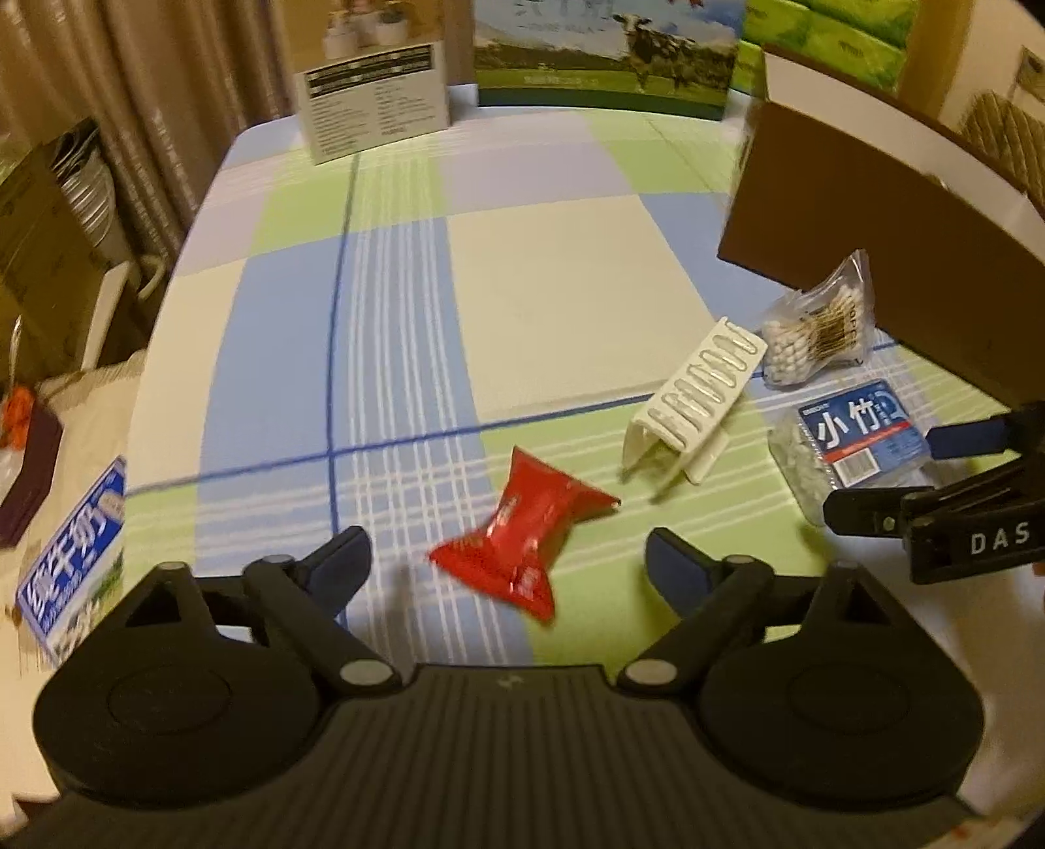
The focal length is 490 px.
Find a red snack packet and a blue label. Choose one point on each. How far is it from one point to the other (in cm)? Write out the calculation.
Red snack packet: pixel (506, 558), depth ≈ 17.0 cm
Blue label: pixel (861, 428), depth ≈ 19.5 cm
Offset across the image ≈ 18.0 cm
Depth offset = 19.5 - 17.0 = 2.5 cm
Total distance = sqrt(offset across the image^2 + depth offset^2) = sqrt(18.0^2 + 2.5^2) = 18.2 cm
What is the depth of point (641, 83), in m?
0.405
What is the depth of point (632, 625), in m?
0.180
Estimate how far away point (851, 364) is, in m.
0.256
